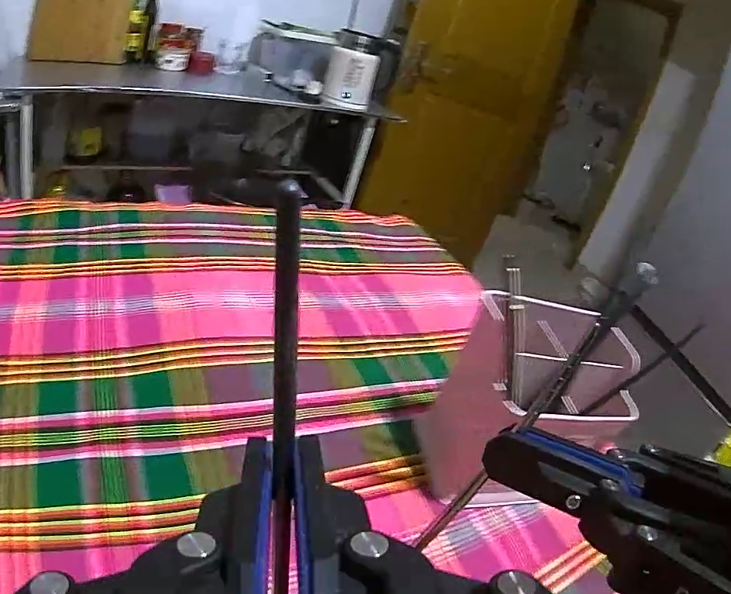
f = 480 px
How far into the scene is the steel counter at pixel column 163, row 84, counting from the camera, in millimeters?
Roughly 1096 millimeters.

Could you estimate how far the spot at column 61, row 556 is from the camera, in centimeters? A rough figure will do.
Roughly 21 centimeters.

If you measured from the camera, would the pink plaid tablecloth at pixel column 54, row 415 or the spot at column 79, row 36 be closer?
The pink plaid tablecloth at pixel column 54, row 415.

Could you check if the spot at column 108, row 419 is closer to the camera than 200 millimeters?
No.

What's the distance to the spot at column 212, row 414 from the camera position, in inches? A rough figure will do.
Roughly 13 inches.

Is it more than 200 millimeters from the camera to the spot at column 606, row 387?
Yes.

